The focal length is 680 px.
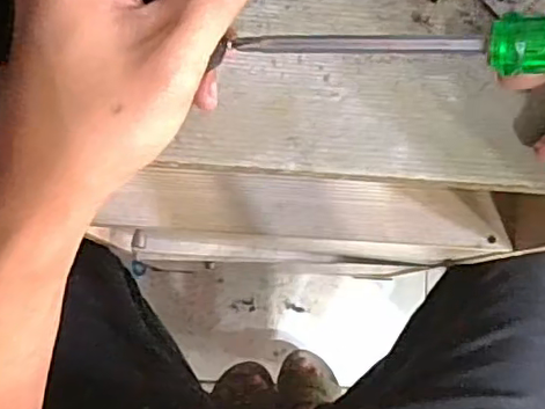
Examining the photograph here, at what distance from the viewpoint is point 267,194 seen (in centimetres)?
56.8

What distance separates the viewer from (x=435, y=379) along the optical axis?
25.13 inches

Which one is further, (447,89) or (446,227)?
(446,227)

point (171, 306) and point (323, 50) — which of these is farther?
point (171, 306)

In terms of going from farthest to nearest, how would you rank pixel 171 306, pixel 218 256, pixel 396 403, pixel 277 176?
pixel 171 306 > pixel 218 256 > pixel 396 403 > pixel 277 176

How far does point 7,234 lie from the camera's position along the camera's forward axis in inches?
9.79

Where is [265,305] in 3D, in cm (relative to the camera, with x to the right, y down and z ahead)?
(-1.1, 17.2, 114.9)

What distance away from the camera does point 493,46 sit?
9.68 inches

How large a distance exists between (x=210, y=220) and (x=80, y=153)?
0.32 meters

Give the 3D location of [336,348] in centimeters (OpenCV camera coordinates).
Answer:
(11.0, 24.8, 115.6)

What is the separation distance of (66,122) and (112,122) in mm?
15

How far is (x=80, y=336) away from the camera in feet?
2.20

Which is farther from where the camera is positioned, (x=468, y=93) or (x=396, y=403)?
(x=396, y=403)

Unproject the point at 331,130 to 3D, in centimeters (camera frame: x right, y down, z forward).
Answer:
(2.6, -3.2, 30.1)

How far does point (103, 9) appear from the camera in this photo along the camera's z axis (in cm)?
23.5

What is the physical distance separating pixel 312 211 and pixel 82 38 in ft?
1.16

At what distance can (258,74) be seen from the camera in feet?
1.00

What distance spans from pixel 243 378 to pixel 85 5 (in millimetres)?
867

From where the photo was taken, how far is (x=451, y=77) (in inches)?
11.96

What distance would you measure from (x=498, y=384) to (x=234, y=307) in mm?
603

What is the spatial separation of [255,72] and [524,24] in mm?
116

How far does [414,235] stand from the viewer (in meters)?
0.57

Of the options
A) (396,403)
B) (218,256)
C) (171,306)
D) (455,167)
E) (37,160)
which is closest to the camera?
(37,160)
